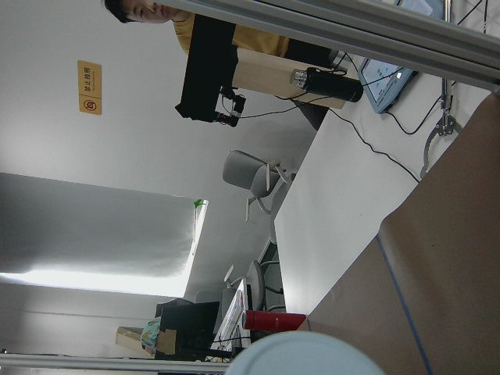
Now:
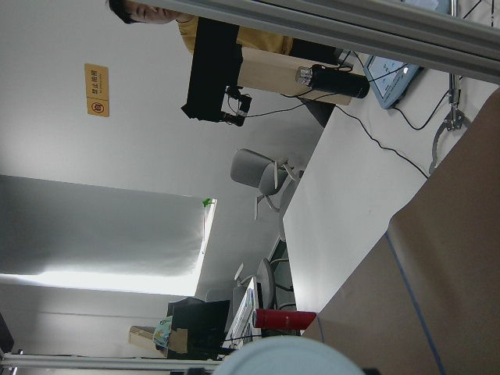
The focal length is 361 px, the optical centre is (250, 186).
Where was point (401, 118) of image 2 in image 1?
[393, 122]
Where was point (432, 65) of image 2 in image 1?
[426, 69]
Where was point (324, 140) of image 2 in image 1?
[317, 143]
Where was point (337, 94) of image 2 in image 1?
[331, 98]
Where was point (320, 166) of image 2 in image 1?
[313, 169]
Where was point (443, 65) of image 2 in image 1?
[437, 70]
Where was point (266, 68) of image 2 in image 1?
[261, 69]
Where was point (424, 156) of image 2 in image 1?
[416, 161]
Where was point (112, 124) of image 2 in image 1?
[104, 122]
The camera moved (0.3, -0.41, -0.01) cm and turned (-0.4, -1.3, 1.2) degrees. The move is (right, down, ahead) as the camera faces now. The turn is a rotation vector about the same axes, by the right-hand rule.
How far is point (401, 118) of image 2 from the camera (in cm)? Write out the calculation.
Match in image 1: (393, 122)
Lens distortion: small
With the camera's turn undone = (393, 122) rotated by (0.4, 1.3, -1.2) degrees = (401, 116)
Parallax in y = 116 - 118 = -2 px, too small to triangulate
Depth ≈ 93.9 cm
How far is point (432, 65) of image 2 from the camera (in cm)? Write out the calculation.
Match in image 1: (426, 69)
Lens distortion: small
With the camera's turn undone = (426, 69) rotated by (0.4, 1.3, -1.2) degrees = (434, 61)
Parallax in y = 61 - 65 = -4 px, too small to triangulate
Depth ≈ 46.6 cm
